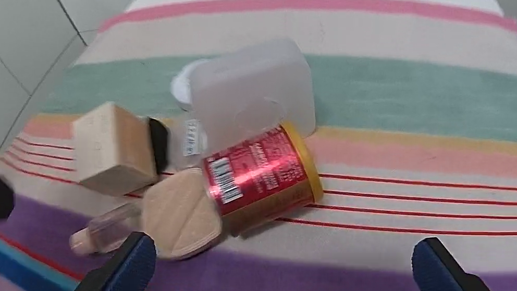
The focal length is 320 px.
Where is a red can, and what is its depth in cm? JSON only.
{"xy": [264, 178], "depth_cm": 18.4}
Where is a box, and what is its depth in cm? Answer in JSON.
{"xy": [113, 152], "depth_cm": 20.4}
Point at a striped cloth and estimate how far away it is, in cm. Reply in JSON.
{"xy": [384, 288], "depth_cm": 18.7}
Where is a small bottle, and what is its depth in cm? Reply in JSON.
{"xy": [105, 233], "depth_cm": 21.4}
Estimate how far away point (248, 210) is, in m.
0.187
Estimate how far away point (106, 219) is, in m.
0.218
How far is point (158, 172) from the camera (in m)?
0.245
